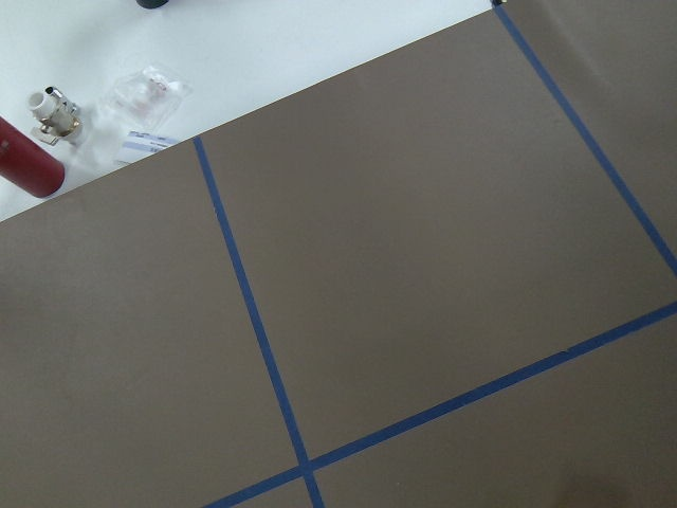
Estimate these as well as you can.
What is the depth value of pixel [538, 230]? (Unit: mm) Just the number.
507
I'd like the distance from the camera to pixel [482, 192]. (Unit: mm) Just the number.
528
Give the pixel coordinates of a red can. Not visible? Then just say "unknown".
[26, 159]
